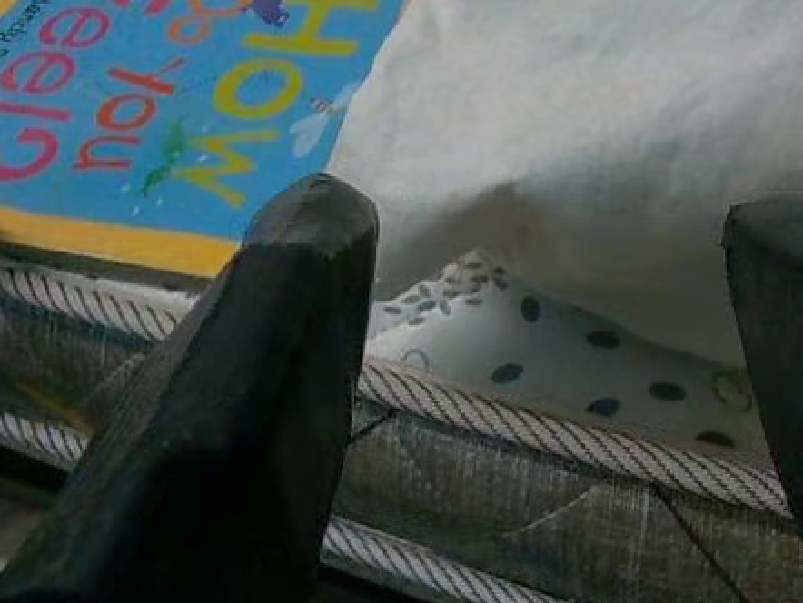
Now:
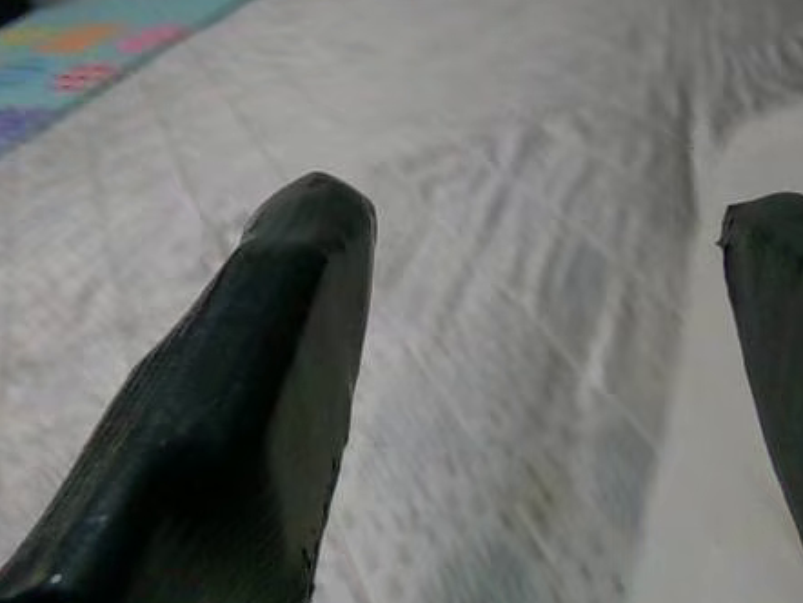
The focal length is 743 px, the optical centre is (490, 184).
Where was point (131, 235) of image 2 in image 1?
out of view
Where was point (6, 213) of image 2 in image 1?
out of view
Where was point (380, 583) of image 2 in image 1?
out of view
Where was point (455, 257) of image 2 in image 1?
out of view
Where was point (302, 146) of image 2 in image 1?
out of view
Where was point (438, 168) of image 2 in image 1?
out of view
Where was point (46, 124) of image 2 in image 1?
out of view
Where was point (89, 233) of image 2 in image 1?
out of view
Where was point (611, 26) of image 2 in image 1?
out of view
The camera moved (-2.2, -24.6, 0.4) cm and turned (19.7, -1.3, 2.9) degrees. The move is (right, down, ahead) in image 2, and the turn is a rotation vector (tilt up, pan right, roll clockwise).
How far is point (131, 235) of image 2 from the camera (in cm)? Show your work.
Same point in image 1: out of view, so can't triangulate
Depth by eye: about 77.8 cm
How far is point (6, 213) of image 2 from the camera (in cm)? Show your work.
Same point in image 1: out of view, so can't triangulate
Depth by eye: about 86.6 cm
